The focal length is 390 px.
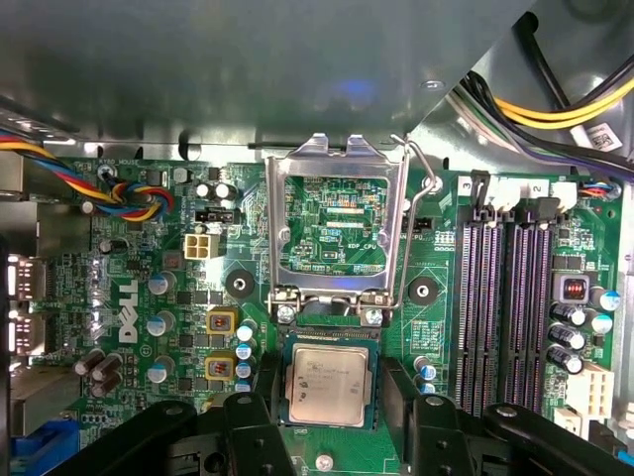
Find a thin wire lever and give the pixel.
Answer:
(410,229)

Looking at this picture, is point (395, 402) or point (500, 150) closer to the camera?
point (395, 402)

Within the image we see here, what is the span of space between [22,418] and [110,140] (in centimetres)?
10.8

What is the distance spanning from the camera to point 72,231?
15.0 centimetres

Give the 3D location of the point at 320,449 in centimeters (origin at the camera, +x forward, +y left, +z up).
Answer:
(16.4, -0.2, -8.6)

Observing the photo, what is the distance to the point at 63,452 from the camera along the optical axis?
15.6 cm

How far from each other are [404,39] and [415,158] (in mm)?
97

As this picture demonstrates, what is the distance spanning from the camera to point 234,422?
97 millimetres

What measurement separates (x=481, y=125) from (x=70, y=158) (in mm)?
166

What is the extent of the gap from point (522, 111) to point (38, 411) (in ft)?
0.66

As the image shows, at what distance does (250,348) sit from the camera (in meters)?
0.15

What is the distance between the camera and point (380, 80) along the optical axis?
9.0 cm

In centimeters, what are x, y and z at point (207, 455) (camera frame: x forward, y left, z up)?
(10.0, 2.8, -5.4)

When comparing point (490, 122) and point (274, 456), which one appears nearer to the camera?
point (274, 456)

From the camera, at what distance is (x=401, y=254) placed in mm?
160

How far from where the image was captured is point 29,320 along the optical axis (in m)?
0.16

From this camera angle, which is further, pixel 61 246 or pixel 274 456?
pixel 61 246

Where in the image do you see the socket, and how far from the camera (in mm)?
(333, 334), 159 mm

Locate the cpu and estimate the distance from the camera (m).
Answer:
(331, 382), 0.156 m

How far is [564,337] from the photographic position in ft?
0.50
